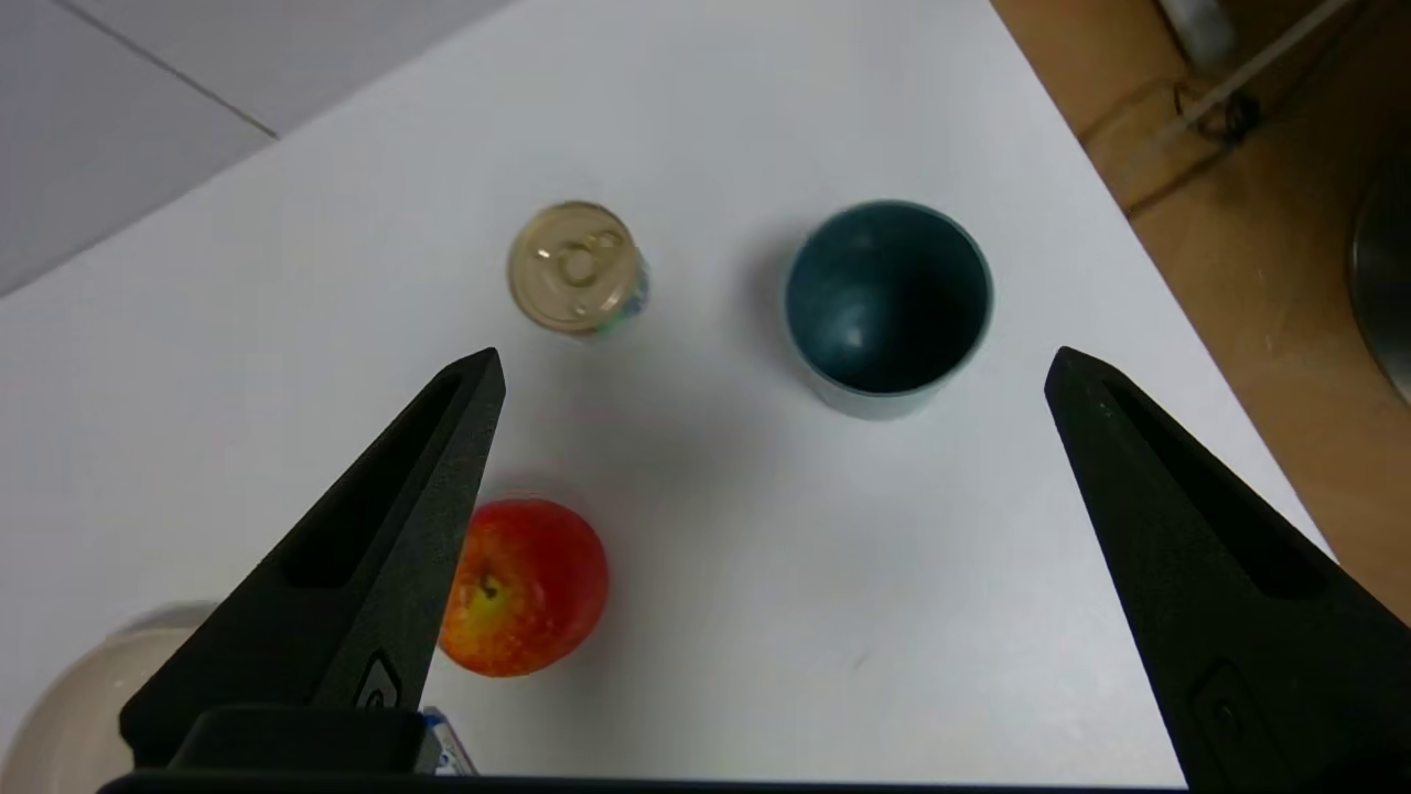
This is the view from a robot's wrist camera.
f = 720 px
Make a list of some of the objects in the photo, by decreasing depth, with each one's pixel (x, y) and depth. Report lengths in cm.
- white plate: [71, 742], 39.3 cm
- small tin can: [577, 269], 34.8 cm
- red apple: [530, 583], 29.7 cm

